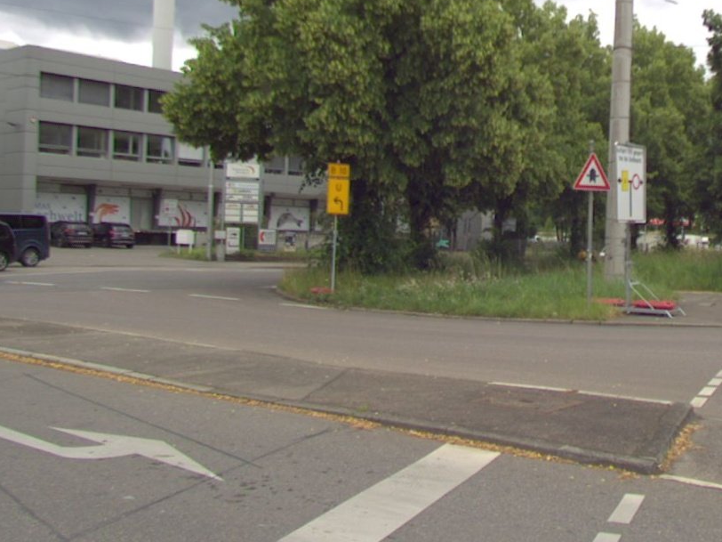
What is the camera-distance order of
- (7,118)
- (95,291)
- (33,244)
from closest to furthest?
1. (95,291)
2. (33,244)
3. (7,118)

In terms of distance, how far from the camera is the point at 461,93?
23.0 m

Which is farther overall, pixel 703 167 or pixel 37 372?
pixel 703 167

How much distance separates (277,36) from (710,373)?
17.3 m

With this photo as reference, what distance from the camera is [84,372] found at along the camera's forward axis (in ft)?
34.4

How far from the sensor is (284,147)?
81.8ft

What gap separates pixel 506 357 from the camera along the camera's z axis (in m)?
11.9

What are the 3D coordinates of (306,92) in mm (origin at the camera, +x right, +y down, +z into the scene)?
(-1427, -4778, 24808)

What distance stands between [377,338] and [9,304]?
9691 mm

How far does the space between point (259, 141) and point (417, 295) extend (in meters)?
8.47

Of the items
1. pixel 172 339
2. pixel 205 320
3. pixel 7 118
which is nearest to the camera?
pixel 172 339

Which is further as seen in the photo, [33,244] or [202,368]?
[33,244]

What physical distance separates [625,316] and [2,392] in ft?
39.6

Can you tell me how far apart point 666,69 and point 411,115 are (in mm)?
36944

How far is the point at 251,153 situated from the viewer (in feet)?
98.0

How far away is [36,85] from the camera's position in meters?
61.6

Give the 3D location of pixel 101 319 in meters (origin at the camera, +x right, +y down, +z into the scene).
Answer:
(-4.81, 0.85, 18.20)

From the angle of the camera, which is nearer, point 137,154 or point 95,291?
point 95,291

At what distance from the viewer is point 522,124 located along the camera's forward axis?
2638cm

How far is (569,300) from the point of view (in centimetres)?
1989

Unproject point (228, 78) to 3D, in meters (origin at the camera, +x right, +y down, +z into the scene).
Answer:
(-3.66, -5.31, 26.00)

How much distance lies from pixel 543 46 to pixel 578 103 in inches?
165

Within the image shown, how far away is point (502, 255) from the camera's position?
43.1m
